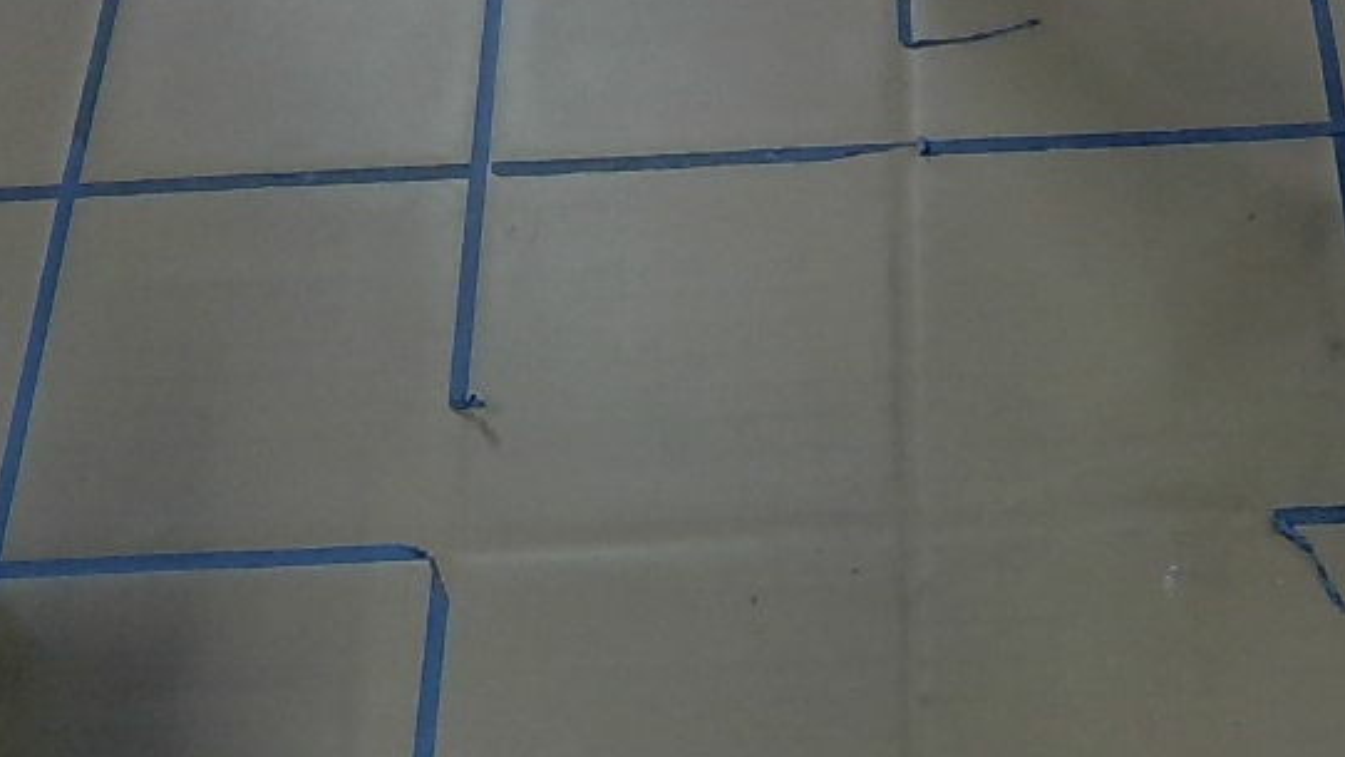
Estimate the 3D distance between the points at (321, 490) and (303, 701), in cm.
11.6
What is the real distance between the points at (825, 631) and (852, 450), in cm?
10.3
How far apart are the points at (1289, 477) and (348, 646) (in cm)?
48.6
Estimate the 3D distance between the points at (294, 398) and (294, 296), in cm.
6.7
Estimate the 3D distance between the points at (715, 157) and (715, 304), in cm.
9.8
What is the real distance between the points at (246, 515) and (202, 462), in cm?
4.5
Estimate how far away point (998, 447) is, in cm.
90.3
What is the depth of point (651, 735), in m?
0.845
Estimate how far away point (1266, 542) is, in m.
0.872
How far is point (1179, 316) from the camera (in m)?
0.933
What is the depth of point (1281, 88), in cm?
98.7
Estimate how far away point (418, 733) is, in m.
0.858
